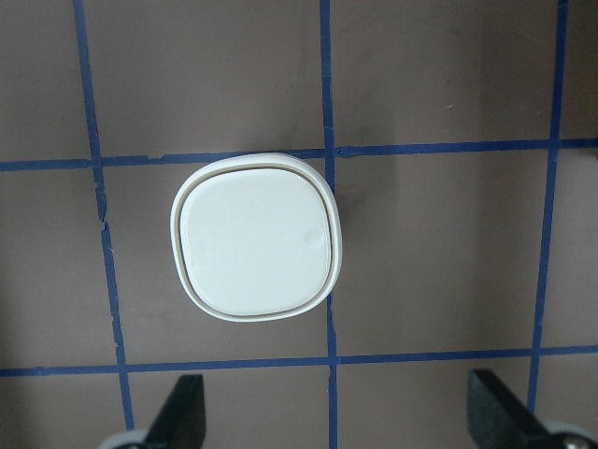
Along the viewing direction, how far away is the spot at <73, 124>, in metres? about 0.437 m
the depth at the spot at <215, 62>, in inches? about 16.9 in
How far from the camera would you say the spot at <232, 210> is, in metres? about 0.329 m
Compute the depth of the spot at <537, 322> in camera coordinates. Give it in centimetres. about 49.5 cm
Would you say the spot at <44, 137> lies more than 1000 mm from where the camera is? no
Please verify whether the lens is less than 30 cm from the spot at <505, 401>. yes
